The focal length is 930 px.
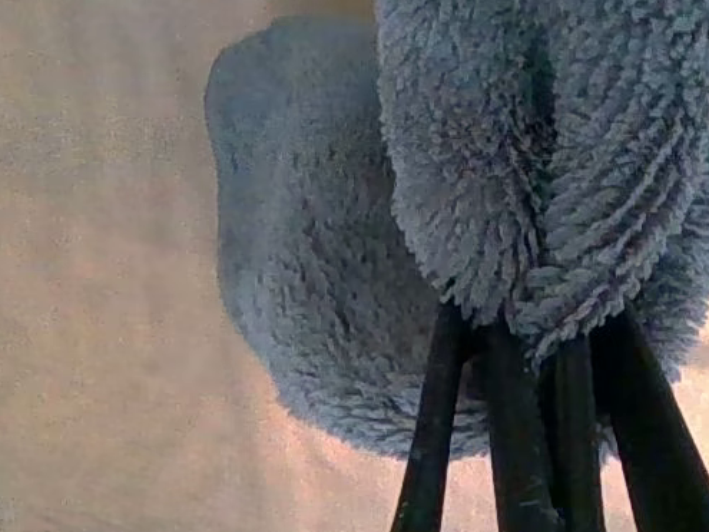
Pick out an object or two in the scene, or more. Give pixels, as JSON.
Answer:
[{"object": "small dark grey fluffy cloth", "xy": [566, 83]}]

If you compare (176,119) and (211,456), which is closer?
(176,119)

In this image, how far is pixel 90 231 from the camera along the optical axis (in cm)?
33.0

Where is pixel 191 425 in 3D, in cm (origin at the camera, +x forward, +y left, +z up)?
(37.2, 6.4, -6.3)

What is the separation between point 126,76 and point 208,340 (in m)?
0.100

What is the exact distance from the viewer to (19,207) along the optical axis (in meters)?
0.329

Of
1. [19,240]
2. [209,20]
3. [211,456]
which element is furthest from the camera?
[211,456]

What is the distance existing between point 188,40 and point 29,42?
0.160 feet

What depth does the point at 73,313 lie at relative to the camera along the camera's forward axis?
1.148 ft

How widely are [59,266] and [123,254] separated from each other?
0.081 feet

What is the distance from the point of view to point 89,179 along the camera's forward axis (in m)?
0.319

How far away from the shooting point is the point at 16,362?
367mm

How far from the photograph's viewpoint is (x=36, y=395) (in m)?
0.375

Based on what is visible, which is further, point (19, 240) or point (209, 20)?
point (19, 240)

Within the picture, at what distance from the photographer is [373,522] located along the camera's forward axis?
1.277 ft

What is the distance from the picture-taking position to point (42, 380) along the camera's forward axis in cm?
37.0

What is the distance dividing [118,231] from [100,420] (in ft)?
0.295

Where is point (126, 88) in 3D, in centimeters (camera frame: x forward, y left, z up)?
(29.9, 6.9, 5.4)
